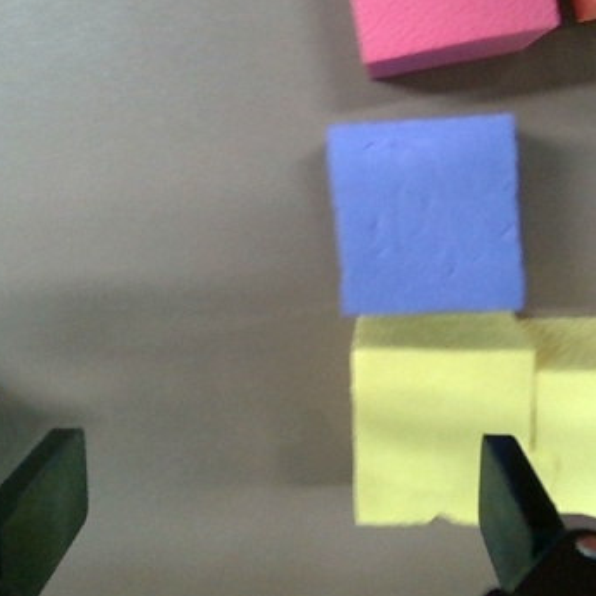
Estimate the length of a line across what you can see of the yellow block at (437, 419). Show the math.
True size ≈ 5.7 cm
Edge pixels: (355, 419), (531, 419)
Size in pixels = 531 - 355 = 176 px
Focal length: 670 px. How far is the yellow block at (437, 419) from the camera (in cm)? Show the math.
Distance from the camera = focal length · true size / size in pixels = 670 · 5.7 / 176 = 21.7 cm
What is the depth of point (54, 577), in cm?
30.4
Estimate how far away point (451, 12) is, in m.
0.200
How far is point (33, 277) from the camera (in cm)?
29.0
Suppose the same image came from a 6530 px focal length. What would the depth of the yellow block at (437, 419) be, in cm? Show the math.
Distance from the camera = focal length · true size / size in pixels = 6530 · 5.7 / 176 = 211.5 cm
